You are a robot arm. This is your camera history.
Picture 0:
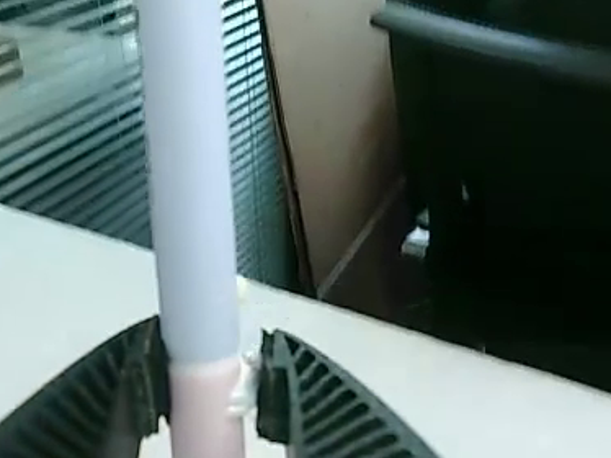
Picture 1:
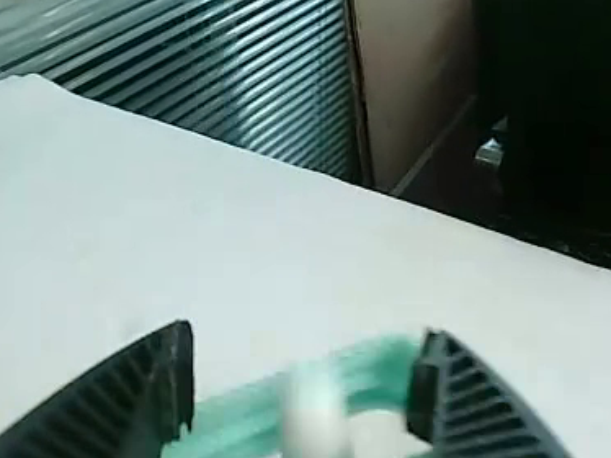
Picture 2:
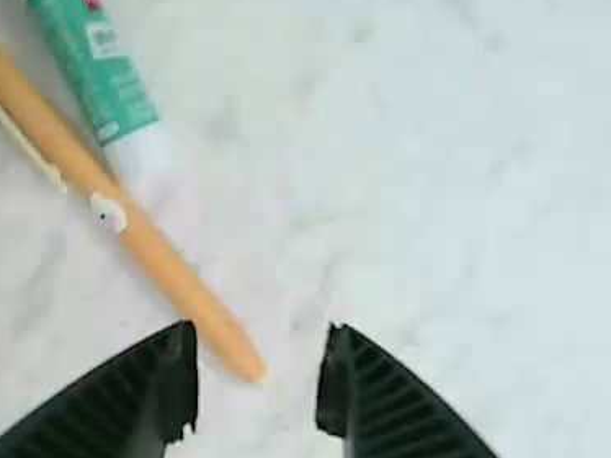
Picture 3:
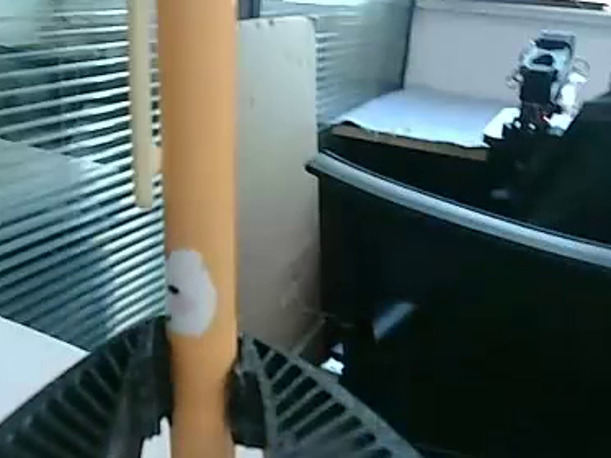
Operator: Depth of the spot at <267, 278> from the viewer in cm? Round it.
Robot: Roughly 145 centimetres
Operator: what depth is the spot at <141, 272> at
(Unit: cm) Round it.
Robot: Roughly 120 centimetres
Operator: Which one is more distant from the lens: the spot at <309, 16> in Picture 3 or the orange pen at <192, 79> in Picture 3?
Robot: The spot at <309, 16> in Picture 3
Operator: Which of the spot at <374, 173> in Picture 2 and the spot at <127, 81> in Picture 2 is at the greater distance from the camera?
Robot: The spot at <374, 173> in Picture 2
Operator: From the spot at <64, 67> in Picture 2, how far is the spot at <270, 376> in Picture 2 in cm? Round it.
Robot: Roughly 12 centimetres
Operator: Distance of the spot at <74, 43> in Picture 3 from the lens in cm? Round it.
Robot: Roughly 96 centimetres
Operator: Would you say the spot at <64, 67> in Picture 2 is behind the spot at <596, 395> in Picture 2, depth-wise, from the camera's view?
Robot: No
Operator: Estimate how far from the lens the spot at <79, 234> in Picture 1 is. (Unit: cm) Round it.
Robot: Roughly 51 centimetres
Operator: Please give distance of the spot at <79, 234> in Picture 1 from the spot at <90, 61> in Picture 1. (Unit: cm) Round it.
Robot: Roughly 38 centimetres
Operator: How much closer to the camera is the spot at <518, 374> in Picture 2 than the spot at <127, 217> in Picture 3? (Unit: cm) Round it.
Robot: 85 centimetres
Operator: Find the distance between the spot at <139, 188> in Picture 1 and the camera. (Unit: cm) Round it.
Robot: Roughly 55 centimetres
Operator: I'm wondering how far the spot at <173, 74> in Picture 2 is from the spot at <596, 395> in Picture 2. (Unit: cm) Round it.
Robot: Roughly 20 centimetres
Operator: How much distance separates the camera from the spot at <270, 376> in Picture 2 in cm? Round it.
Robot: Roughly 25 centimetres
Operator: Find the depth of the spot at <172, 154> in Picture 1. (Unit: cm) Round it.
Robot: Roughly 58 centimetres
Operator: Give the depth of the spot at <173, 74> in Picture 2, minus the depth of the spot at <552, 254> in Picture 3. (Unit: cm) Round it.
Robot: -36 centimetres
